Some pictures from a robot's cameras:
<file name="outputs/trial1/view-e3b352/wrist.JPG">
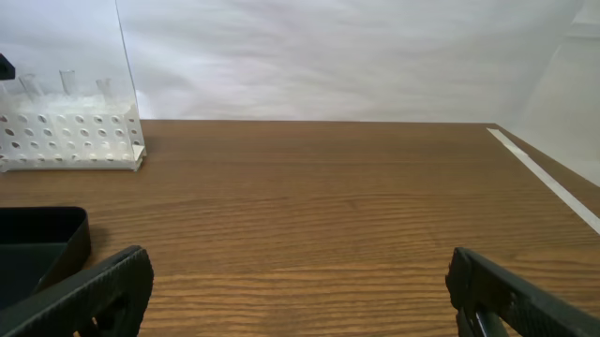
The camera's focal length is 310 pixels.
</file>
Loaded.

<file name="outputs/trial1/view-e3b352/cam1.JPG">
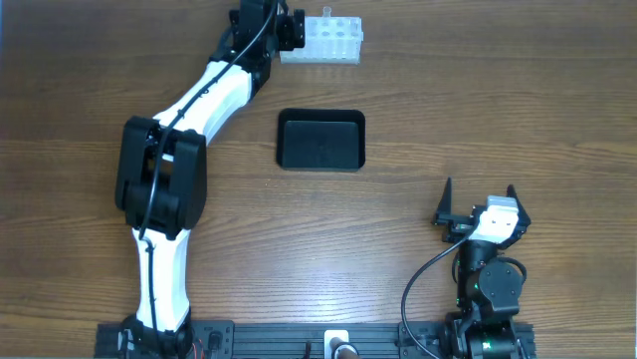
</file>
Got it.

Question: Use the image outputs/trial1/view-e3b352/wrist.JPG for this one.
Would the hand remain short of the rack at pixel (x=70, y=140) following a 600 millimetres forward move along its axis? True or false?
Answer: false

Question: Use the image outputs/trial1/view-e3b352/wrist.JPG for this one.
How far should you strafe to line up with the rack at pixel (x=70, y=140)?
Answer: About 326 millimetres to the left.

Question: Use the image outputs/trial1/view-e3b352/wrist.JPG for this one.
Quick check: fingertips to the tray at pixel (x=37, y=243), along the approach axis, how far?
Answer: 132 millimetres more.

